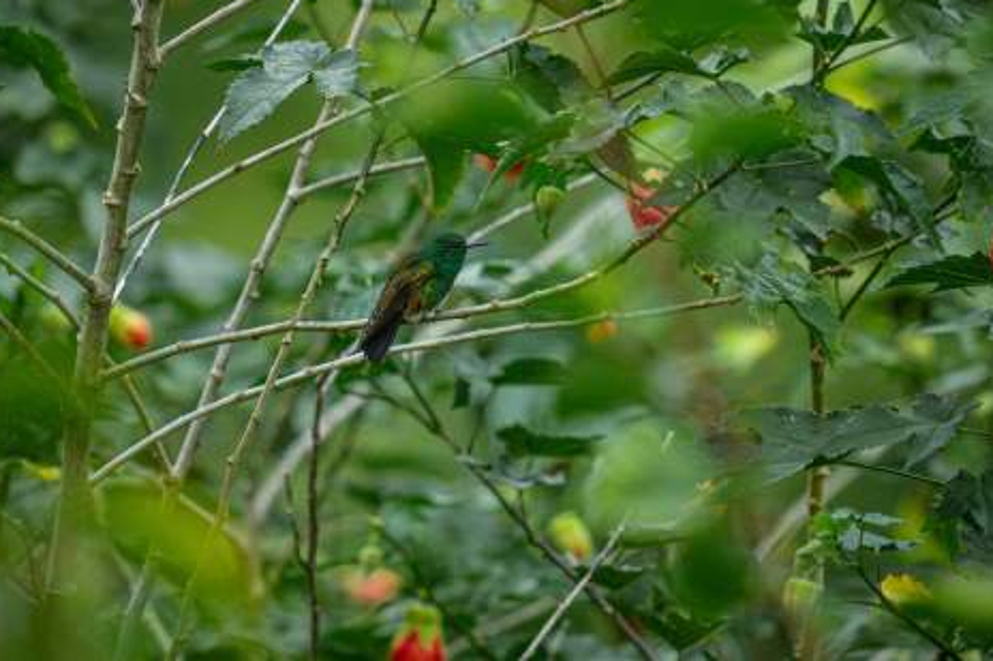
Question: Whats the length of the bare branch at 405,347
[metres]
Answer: 0.36

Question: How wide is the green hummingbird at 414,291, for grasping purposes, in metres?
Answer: 0.03

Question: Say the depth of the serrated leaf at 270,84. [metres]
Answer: 1.25

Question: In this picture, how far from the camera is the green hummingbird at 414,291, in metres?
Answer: 1.40

